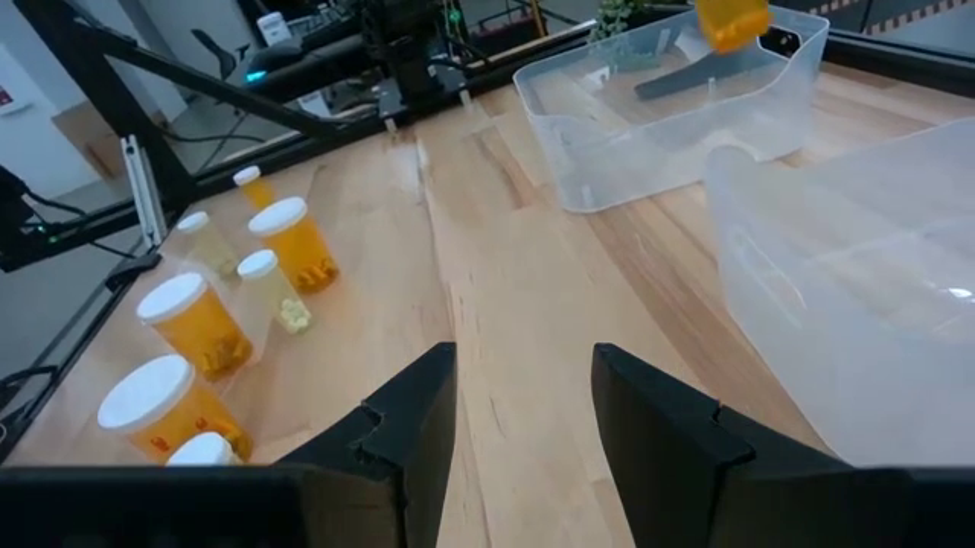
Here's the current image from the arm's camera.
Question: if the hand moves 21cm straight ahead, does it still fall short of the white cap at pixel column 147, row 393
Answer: no

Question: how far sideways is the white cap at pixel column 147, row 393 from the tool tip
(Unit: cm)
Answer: left: 17.7cm

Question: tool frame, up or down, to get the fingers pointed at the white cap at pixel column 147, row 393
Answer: down

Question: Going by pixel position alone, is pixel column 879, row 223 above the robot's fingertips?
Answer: yes

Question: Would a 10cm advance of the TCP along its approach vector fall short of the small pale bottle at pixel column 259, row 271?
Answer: yes

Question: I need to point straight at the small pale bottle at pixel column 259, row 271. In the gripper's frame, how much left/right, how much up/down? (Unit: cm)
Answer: left: 16.0cm, down: 5.6cm

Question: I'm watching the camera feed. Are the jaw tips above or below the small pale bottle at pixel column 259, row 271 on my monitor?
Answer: below

